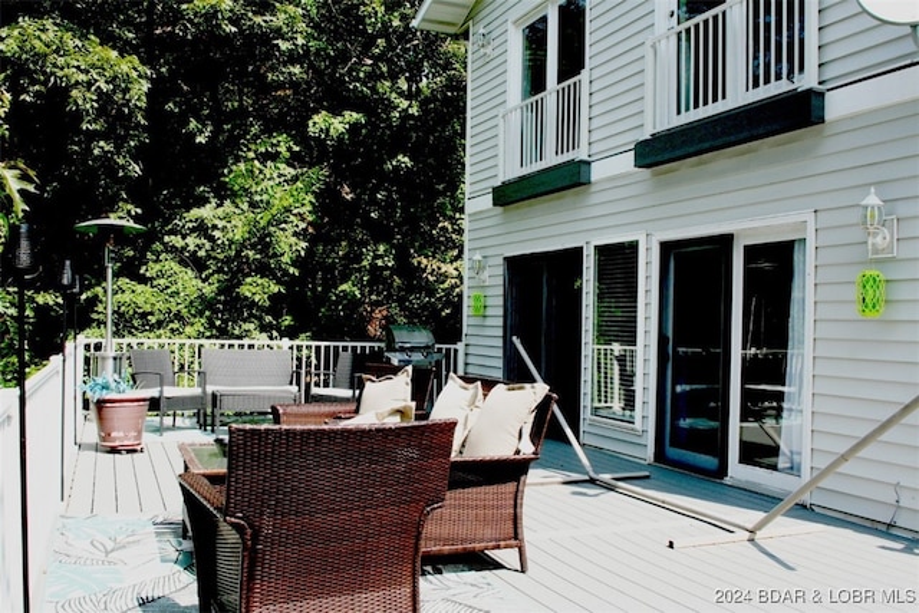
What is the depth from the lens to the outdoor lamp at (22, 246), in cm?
262.3
